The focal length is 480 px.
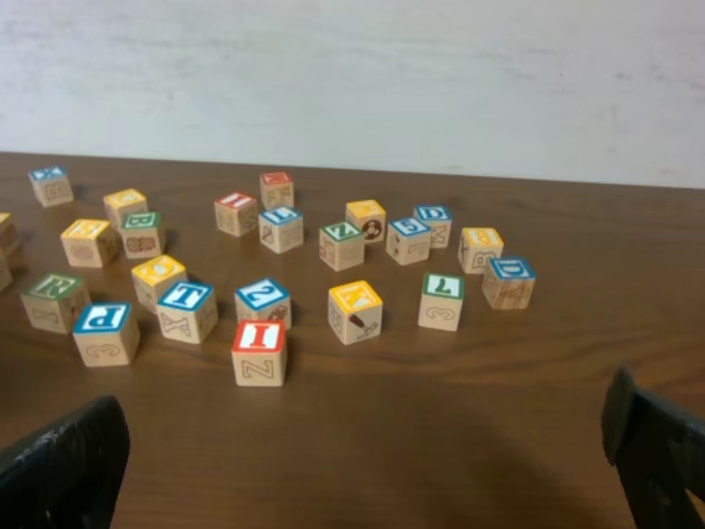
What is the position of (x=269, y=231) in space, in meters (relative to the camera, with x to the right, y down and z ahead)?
(-0.074, -0.030, 0.431)

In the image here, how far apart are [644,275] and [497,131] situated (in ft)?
0.810

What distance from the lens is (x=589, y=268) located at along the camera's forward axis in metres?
0.431

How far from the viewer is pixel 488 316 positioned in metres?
0.371

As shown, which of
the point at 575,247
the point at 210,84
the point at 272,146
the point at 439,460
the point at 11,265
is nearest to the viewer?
the point at 439,460

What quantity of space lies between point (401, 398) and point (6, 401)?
0.242m

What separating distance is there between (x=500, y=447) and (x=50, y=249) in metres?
0.409

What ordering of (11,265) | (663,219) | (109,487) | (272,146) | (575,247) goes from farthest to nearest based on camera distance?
(272,146)
(663,219)
(575,247)
(11,265)
(109,487)

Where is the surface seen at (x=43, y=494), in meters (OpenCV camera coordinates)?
(-0.045, 0.034, 0.070)

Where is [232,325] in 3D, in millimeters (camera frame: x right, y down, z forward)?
(-88, 45, 354)

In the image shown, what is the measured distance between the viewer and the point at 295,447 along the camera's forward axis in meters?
0.270

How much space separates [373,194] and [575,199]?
9.32 inches

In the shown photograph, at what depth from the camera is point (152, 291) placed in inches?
13.71

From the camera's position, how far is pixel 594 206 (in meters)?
0.539

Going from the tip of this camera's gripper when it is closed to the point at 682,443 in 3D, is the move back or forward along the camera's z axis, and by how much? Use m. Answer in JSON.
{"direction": "back", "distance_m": 0.022}

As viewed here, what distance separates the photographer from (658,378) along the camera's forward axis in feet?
1.048

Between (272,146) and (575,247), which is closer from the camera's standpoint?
(575,247)

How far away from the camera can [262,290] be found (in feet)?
1.113

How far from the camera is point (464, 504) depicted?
0.799 feet

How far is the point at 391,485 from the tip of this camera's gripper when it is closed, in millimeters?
178

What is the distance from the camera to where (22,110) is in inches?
23.18

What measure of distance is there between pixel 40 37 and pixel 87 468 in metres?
0.629

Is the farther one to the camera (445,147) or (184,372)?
(445,147)

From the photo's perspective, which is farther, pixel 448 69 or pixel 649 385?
pixel 448 69

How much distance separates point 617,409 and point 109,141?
25.71 inches

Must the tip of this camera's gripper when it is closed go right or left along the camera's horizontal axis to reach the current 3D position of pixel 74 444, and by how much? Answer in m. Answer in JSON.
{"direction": "left", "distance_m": 0.046}

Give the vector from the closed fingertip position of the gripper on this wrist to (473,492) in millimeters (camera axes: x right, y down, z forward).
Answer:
(63, 86, 154)
